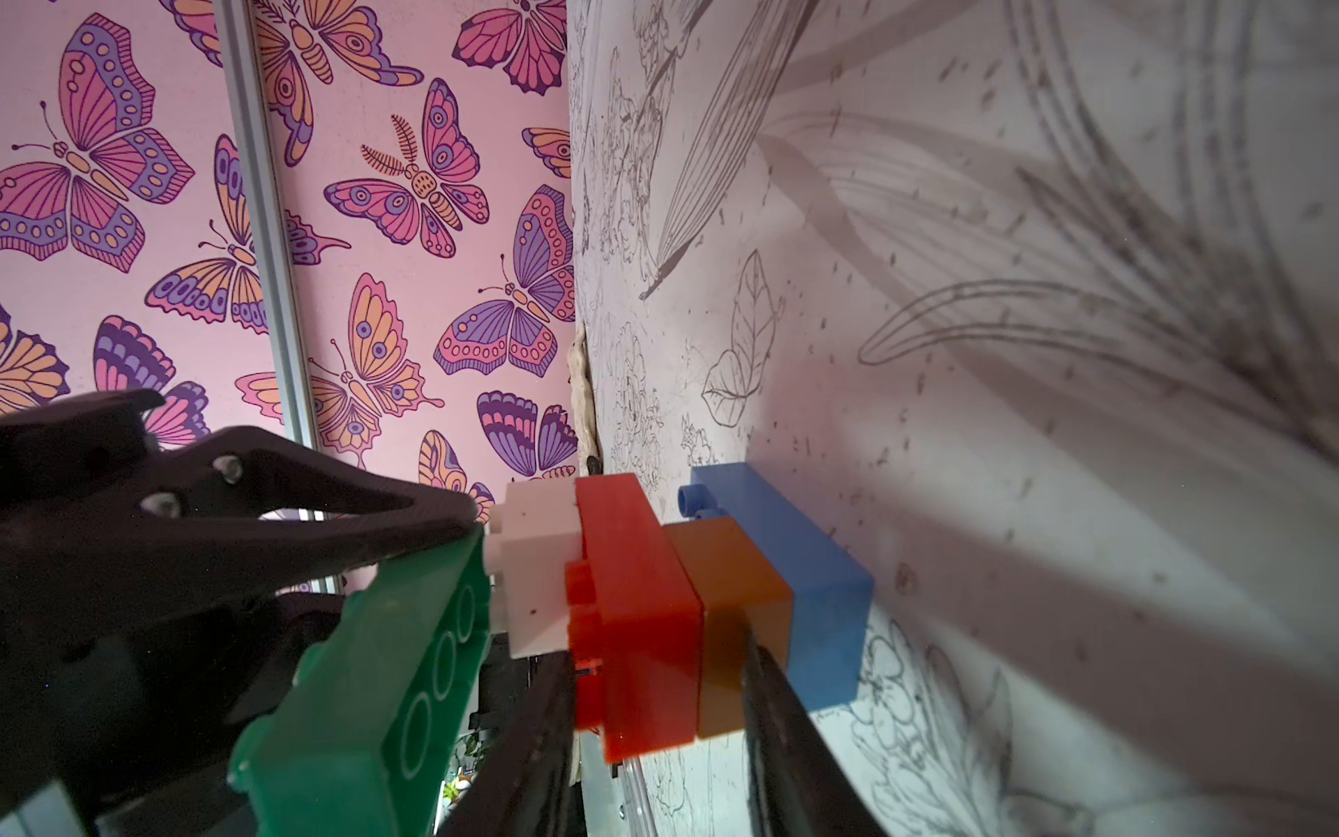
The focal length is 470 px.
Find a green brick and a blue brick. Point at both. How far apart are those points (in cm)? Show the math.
Green brick: pixel (337, 765), depth ≈ 7.1 cm
Blue brick: pixel (830, 582), depth ≈ 10.0 cm
Difference in the image plane ≈ 8.6 cm
Depth difference = 10.0 − 7.1 = 2.9 cm
Straight-line distance = √(difference in the image plane² + depth difference²) = √(8.6² + 2.9²) = 9.1 cm
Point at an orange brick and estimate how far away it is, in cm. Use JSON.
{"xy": [746, 597], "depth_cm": 9.6}
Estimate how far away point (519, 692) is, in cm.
48.8
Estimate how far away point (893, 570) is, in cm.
9.5
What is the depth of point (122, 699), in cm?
10.6
